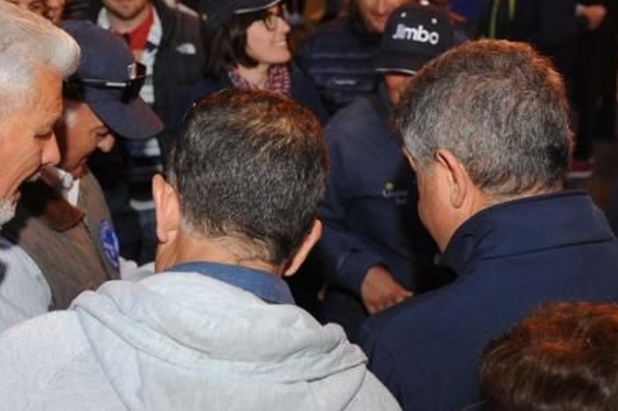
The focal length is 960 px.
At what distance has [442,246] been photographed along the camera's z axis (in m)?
2.45

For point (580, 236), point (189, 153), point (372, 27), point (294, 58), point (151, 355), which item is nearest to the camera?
point (151, 355)

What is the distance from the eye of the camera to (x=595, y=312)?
1558 mm

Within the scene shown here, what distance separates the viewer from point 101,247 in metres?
3.11

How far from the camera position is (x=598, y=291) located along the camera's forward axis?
2.13 metres

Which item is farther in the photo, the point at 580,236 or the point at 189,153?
the point at 580,236

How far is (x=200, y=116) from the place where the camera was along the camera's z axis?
74.4 inches

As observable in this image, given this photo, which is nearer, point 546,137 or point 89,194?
point 546,137

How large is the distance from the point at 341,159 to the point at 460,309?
1634mm

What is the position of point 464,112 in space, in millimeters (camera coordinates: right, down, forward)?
(369, -222, 2291)

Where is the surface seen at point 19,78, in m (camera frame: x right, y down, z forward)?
(-0.64, -0.28, 2.09)

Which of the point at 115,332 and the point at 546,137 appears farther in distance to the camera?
the point at 546,137

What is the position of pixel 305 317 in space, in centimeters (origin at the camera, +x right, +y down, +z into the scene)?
(-1, 18, 156)

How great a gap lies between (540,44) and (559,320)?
592 centimetres

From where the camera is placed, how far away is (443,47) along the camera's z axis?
148 inches

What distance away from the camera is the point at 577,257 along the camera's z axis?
2147 millimetres

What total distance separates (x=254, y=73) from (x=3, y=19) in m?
2.41

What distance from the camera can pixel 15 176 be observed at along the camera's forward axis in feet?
7.11

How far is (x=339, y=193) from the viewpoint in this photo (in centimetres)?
369

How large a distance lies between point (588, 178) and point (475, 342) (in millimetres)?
6586

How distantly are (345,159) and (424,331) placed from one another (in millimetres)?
1629

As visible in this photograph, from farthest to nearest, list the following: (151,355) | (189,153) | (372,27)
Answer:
(372,27) → (189,153) → (151,355)

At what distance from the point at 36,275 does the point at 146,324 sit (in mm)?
1197
